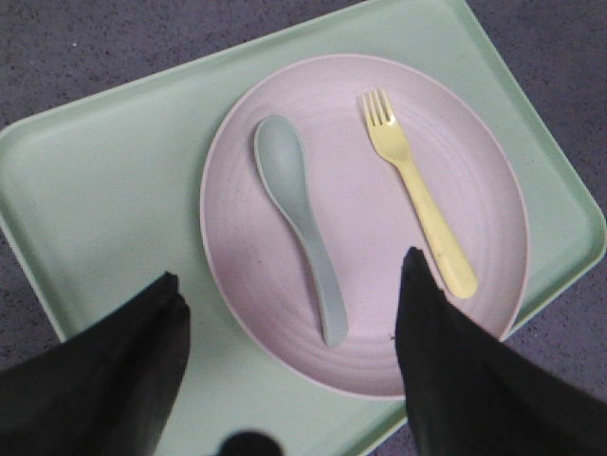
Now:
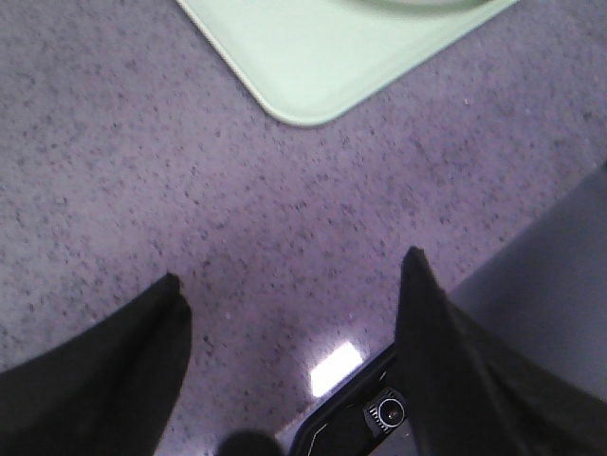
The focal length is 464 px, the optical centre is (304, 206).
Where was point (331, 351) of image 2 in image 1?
out of view
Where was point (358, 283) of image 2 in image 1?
out of view
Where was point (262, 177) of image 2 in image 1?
out of view
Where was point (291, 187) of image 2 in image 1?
out of view
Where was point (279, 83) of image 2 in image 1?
out of view
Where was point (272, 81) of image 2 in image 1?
out of view
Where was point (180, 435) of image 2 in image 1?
out of view
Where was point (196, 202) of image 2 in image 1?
out of view
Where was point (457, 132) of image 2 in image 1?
out of view
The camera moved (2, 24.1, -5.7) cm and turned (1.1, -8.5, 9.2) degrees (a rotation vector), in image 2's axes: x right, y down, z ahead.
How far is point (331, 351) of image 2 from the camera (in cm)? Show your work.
Same point in image 1: out of view, so can't triangulate
Depth ~ 25.5 cm
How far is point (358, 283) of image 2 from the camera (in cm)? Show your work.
Same point in image 1: out of view, so can't triangulate
Depth ~ 26.8 cm
